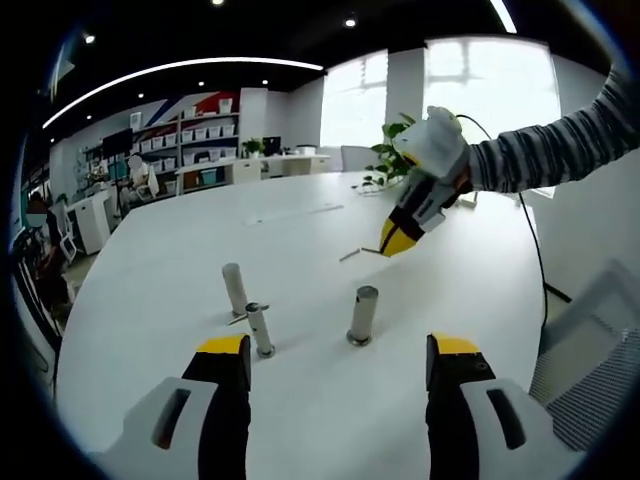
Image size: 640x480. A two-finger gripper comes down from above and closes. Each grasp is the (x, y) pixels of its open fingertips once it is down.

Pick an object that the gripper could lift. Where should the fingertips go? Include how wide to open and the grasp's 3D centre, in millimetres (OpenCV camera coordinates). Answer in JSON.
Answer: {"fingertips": [[246, 354], [275, 310]], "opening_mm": 58, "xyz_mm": [-63, 76, 169]}

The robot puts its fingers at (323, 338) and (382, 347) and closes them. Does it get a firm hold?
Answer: No

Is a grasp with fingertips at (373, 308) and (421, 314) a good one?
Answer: No

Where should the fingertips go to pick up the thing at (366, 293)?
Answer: [[338, 317], [387, 314]]

